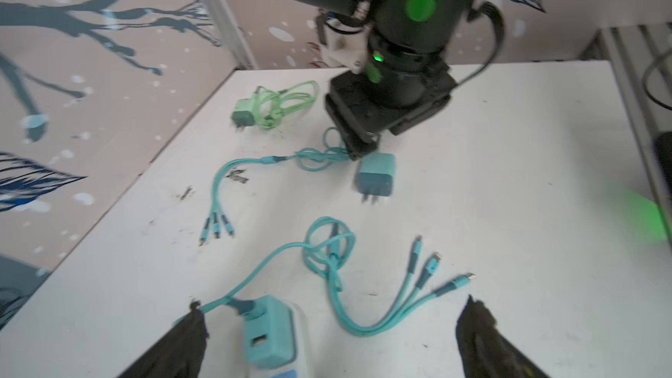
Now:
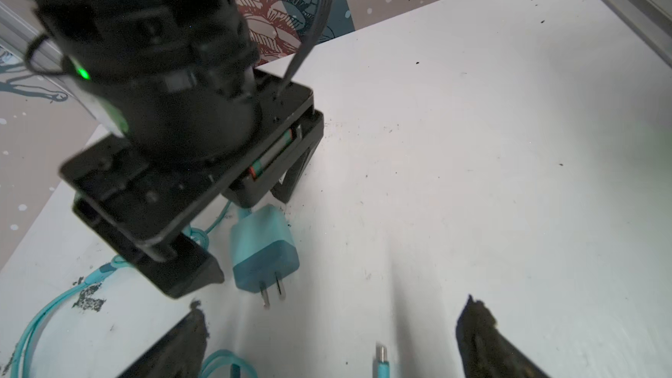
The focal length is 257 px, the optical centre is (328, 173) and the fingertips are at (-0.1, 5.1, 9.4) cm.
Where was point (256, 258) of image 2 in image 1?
[372, 176]
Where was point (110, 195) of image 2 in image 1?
[351, 104]
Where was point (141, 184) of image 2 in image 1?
[363, 105]
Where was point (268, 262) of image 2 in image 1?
[377, 181]
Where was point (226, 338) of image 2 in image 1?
[331, 211]
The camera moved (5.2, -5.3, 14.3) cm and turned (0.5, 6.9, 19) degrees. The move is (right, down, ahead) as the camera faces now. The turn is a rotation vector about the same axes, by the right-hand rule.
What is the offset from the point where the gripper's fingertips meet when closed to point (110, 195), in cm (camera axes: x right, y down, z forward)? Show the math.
In image 1: (351, 104)
Lens distortion: small
Corrected for the turn = (351, 104) rotated by (-0.5, -6.9, -19) degrees = (297, 108)
Parallax in x = 297 - 110 = 187 px
Pixels from centre = 297 - 328 = -31 px
Depth = (focal length · move right - pixels from centre · move ahead) / parallax = (257 · 5.2 - (-31) · 14.3) / 187 = (1336.4 - (-443.3)) / 187 = 1779.7 / 187 = 9.5 cm
Right of the camera = (x - centre x) · depth / focal length = (110 - 328) · 9.5 / 257 = -8.1 cm
Down from the camera = (y - centre y) · depth / focal length = (195 - 173) · 9.5 / 257 = 0.8 cm
Offset = (right, down, depth) - fingertips = (-8.1, 0.8, 9.5) - (-0.1, 5.1, 9.4) = (-8.0, -4.3, 0.1) cm
Would closing now pinch that exact spot? no
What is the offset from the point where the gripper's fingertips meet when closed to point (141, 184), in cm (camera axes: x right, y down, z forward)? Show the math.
In image 1: (363, 105)
Lens distortion: small
Corrected for the turn = (363, 105) rotated by (-0.5, -6.9, -19) degrees = (309, 105)
Parallax in x = 309 - 141 = 168 px
Pixels from centre = 309 - 328 = -19 px
Depth = (focal length · move right - pixels from centre · move ahead) / parallax = (257 · 5.2 - (-19) · 14.3) / 168 = (1336.4 - (-271.7)) / 168 = 1608.1 / 168 = 9.6 cm
Right of the camera = (x - centre x) · depth / focal length = (141 - 328) · 9.6 / 257 = -7.0 cm
Down from the camera = (y - centre y) · depth / focal length = (184 - 173) · 9.6 / 257 = 0.4 cm
Offset = (right, down, depth) - fingertips = (-7.0, 0.4, 9.6) - (-0.1, 5.1, 9.4) = (-6.9, -4.7, 0.2) cm
Would closing now pinch that exact spot? no
